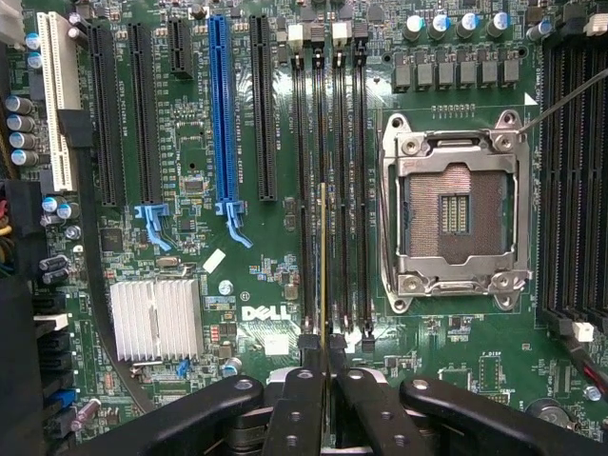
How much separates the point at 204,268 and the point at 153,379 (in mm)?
70

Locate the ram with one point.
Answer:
(323, 275)

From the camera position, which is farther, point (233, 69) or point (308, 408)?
point (233, 69)

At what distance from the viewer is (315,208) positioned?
0.638 ft

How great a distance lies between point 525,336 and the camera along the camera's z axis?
0.199 metres

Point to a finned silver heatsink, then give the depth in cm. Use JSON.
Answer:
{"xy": [154, 319], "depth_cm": 19.8}

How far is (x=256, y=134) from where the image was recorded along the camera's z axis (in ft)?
0.624

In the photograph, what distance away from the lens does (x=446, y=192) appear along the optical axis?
0.190m

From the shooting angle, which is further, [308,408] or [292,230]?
[292,230]

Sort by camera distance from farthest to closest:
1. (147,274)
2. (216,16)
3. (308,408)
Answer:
(147,274) > (216,16) > (308,408)

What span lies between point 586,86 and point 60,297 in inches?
10.56

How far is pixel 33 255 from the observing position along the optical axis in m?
0.194

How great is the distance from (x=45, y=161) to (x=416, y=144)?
195mm

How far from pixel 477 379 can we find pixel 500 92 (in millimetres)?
151

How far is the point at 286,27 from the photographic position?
7.47 inches

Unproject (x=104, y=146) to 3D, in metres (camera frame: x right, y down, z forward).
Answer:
(-0.103, -0.042, 0.191)

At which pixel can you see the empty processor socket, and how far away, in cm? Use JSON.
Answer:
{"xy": [459, 209], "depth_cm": 19.2}

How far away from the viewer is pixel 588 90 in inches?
7.25

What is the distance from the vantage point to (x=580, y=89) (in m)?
0.147

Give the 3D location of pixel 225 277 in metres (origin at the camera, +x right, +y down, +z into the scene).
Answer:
(-0.043, 0.027, 0.202)
